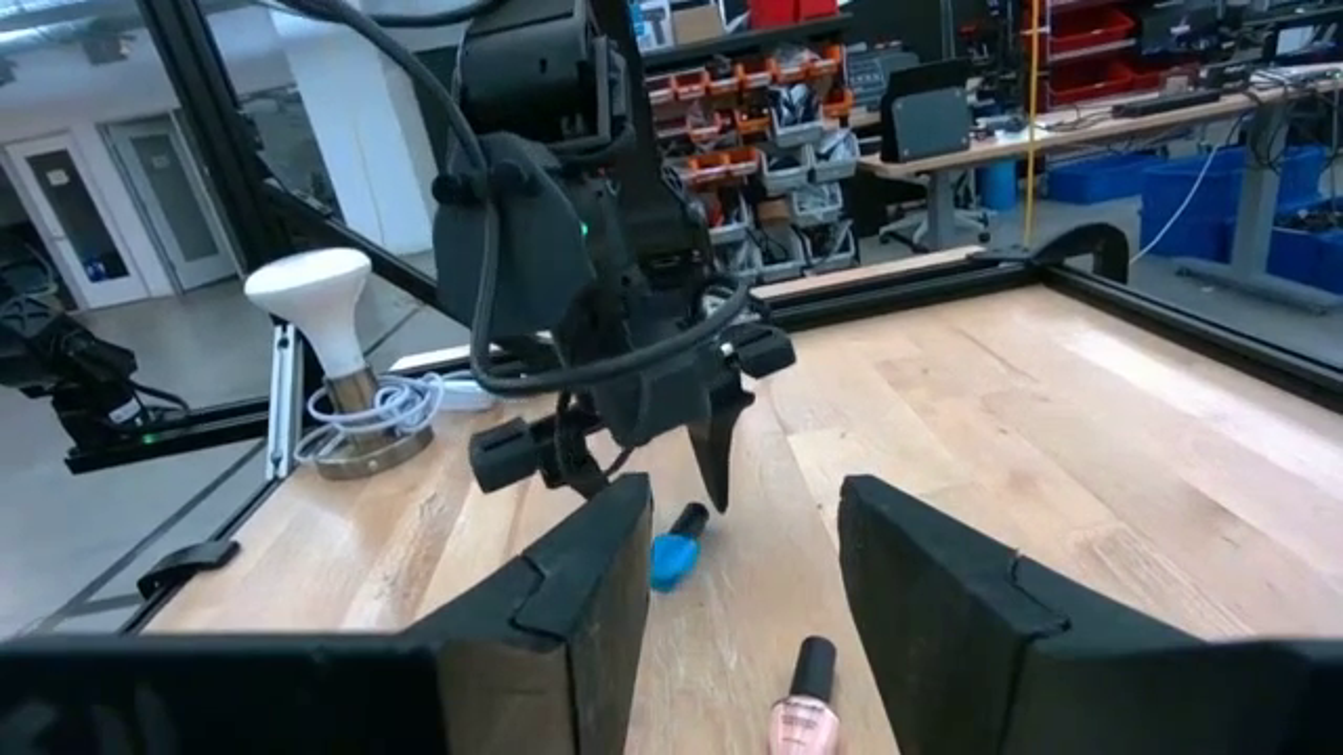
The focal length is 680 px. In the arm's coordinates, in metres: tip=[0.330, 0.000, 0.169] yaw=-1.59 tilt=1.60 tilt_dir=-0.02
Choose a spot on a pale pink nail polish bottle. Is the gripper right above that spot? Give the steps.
Pale pink nail polish bottle: pixel (804, 722)
Spot straight below the gripper: below the image
Offset right in the image ≈ 0.008 m
Offset up in the image ≈ 0.099 m
Image right, in the arm's axes = (cos(yaw), sin(yaw)) = (cos(-1.59), sin(-1.59)) = (-0.019, -1.000)
Image up, in the arm's axes = (-sin(yaw), cos(yaw)) = (1.000, -0.019)
Move = offset right · image right + offset up · image up = 0.008 · (-0.019, -1.000) + 0.099 · (1.000, -0.019) = (0.099, -0.010) m
New position = tip + move = (0.330, 0.000) + (0.099, -0.010) = (0.429, -0.010) m
Length of the move = √(0.099² + (-0.010)²) = 0.100 m
Lined up (within 0.02 m)? 0.100 ≥ 0.02, so no
